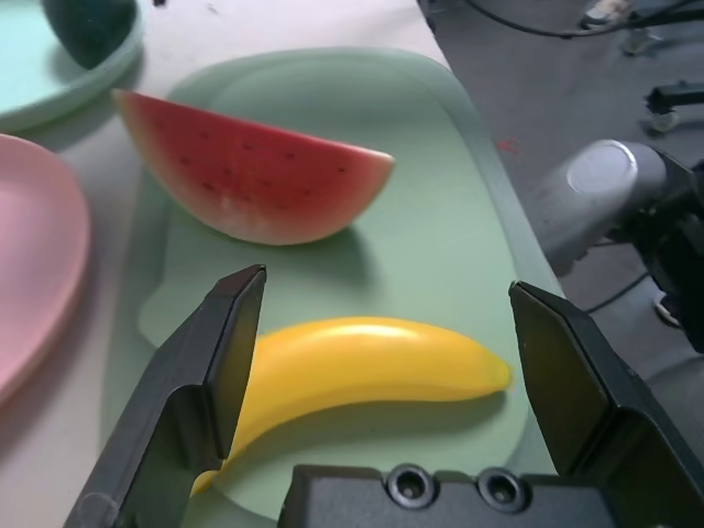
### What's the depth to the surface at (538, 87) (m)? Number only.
1.523

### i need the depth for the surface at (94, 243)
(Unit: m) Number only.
0.242

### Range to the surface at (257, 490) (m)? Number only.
0.173

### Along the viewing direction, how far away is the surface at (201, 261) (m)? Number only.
0.235

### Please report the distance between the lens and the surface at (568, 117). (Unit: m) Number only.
1.429

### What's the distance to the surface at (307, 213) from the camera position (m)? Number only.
0.210

